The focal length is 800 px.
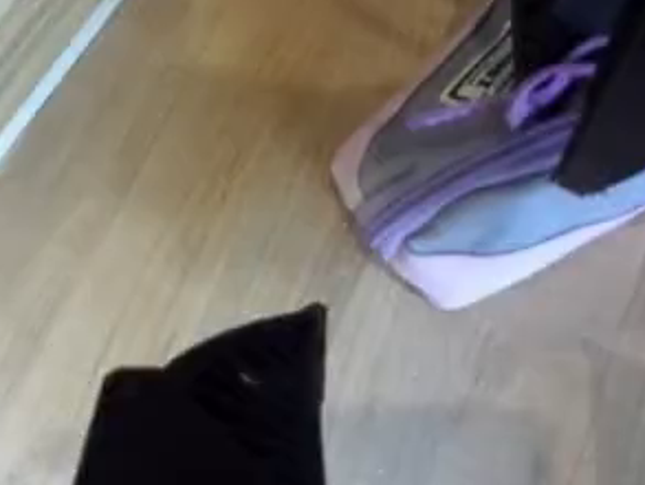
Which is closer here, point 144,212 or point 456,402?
point 456,402

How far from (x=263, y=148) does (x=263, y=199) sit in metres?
0.02

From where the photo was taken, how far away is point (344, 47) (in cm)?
32.0

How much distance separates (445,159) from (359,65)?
0.306ft

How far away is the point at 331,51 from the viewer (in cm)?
31.9

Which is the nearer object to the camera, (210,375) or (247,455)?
(247,455)

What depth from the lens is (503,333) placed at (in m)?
0.28

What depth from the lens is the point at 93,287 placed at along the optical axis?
28.8 centimetres

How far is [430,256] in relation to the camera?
0.856 ft

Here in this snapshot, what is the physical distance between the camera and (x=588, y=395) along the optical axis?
274 millimetres

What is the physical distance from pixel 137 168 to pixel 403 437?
5.48 inches

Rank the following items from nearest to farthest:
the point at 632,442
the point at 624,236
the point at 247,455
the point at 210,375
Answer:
the point at 247,455 < the point at 210,375 < the point at 632,442 < the point at 624,236

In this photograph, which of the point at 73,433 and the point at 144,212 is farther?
the point at 144,212

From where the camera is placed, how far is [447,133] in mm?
241

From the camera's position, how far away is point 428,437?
0.27 meters

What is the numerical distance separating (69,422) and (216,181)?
10.1 centimetres

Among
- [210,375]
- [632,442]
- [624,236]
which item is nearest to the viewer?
[210,375]

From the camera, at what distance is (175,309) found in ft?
0.94

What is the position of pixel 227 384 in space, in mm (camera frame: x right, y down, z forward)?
(-19, 29, 162)

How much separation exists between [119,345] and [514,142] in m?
0.15

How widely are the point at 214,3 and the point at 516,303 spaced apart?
16.7 centimetres

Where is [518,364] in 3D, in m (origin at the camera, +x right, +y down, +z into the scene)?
(0.069, 0.043, 0.278)

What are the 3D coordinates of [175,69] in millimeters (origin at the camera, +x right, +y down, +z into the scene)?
(-57, -67, 317)
